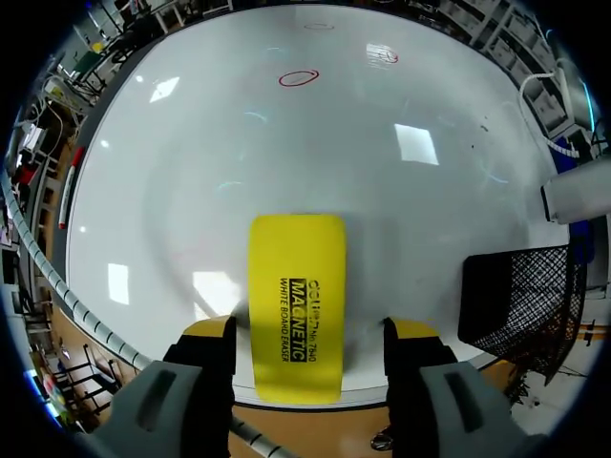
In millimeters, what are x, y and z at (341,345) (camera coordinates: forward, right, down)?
(91, 16, 58)

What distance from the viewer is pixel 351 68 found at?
15.2cm

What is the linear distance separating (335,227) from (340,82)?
0.146m

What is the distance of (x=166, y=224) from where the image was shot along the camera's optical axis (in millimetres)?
127

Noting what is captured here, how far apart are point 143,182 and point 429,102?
0.287 meters

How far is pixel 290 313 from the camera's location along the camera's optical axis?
9.3 centimetres

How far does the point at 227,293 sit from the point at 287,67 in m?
0.212

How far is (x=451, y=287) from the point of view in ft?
0.396

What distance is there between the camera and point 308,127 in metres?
0.138

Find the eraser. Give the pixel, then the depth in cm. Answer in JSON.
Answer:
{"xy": [297, 305], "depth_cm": 9.4}

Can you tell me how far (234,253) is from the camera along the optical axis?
0.124 m

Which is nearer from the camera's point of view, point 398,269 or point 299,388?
point 299,388

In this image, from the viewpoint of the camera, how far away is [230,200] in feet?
0.424

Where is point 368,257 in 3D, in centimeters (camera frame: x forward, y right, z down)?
(12.4, 3.7, 1.5)

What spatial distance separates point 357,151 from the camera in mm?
135

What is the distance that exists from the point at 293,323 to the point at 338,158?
11.0 cm

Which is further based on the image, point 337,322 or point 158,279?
point 158,279

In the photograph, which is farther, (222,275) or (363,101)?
(363,101)
